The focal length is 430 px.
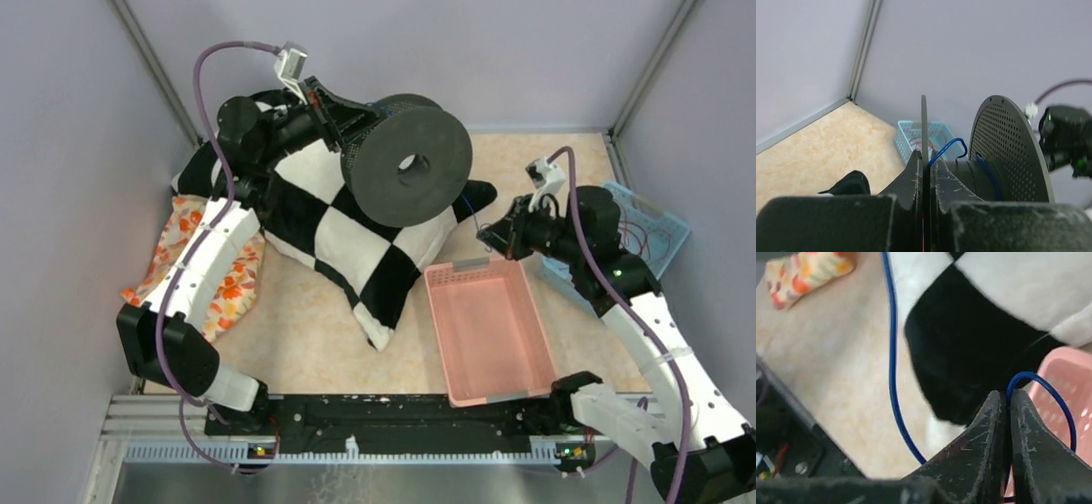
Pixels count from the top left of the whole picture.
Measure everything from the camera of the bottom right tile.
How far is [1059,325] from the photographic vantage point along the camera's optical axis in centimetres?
33.3

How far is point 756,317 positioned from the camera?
2.540ft

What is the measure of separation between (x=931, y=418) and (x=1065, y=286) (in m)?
0.21

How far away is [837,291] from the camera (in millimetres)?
656

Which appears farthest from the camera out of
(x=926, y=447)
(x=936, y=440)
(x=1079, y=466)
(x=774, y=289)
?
(x=774, y=289)

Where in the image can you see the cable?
(891, 318)

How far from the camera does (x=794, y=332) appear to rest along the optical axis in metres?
0.70

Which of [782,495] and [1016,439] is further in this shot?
[1016,439]

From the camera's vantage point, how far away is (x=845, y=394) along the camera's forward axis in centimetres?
59.9

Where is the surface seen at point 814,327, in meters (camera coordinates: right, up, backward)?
(-0.156, 0.075, -0.673)

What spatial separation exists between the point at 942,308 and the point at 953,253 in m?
0.05

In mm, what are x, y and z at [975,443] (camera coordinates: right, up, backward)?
(12, -15, -96)

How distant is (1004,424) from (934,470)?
0.03m

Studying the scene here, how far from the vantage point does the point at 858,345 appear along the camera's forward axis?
0.60 metres

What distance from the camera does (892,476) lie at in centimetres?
52.1

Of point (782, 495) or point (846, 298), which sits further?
point (846, 298)

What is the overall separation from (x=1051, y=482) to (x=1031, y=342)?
29.6 centimetres

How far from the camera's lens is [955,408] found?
421 millimetres
